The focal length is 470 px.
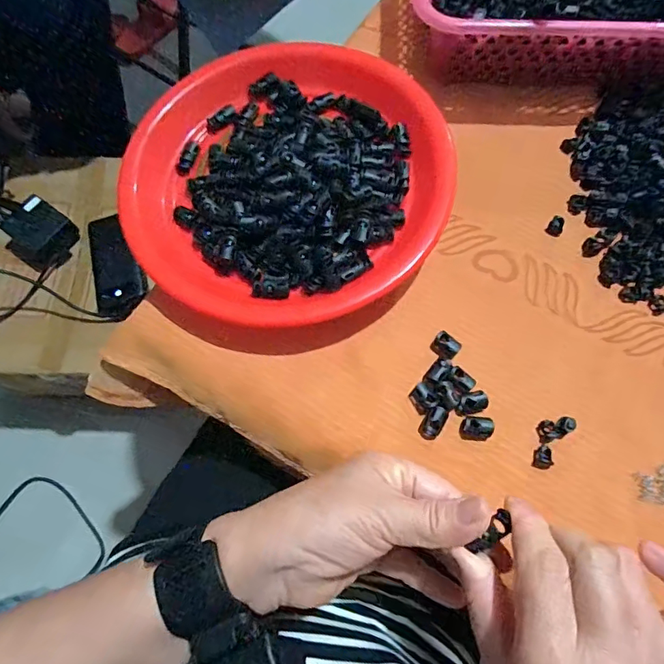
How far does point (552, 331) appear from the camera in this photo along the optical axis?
36.4 cm

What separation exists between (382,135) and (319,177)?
76mm

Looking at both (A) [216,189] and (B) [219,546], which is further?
(A) [216,189]

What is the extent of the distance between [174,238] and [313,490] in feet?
0.75

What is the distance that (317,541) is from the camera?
0.24 meters

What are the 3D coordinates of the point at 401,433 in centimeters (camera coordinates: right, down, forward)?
(5.0, 7.3, 33.9)

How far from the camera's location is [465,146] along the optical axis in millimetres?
420

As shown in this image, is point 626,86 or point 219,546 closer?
point 219,546

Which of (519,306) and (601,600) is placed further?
(519,306)

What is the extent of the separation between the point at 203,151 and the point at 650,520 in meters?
0.44

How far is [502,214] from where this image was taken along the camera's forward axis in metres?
0.40

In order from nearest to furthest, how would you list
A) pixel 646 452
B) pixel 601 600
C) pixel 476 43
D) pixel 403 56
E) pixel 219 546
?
pixel 601 600 → pixel 219 546 → pixel 646 452 → pixel 476 43 → pixel 403 56

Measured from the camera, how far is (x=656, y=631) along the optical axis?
0.654 feet

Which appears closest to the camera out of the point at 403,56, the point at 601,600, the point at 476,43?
the point at 601,600

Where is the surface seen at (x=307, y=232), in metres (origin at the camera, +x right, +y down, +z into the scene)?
(-0.019, -0.074, 0.355)

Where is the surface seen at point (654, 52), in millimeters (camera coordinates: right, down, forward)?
(266, -230, 391)

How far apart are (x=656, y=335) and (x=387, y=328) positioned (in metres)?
0.20

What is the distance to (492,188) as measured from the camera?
1.329 feet

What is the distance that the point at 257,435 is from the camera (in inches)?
14.04

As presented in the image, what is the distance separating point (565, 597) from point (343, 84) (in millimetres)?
398

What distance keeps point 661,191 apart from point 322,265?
279 mm

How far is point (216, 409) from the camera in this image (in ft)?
1.19

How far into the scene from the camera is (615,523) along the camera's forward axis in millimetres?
318
